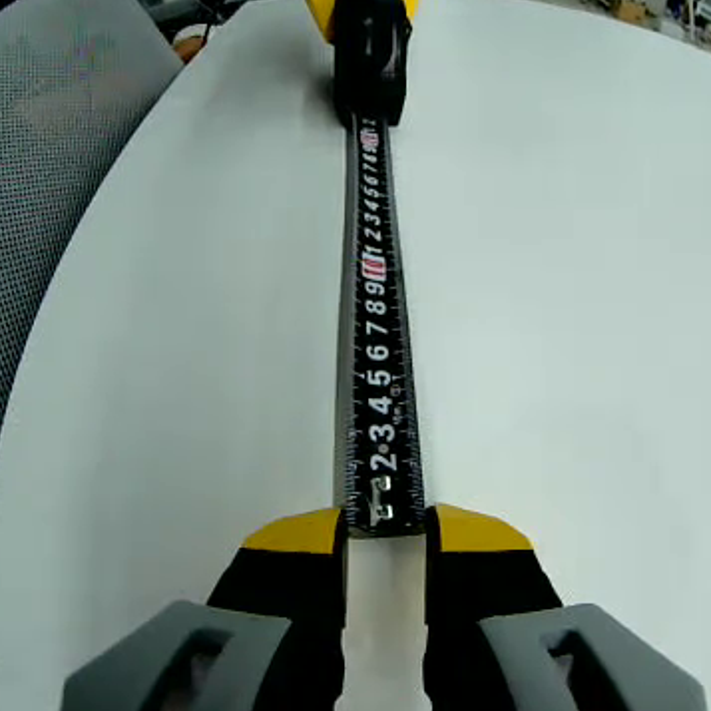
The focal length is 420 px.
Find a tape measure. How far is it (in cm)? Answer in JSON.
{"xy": [385, 494], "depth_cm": 11.5}
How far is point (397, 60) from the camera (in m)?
0.224
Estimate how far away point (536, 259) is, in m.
0.191
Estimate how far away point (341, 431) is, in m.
0.142
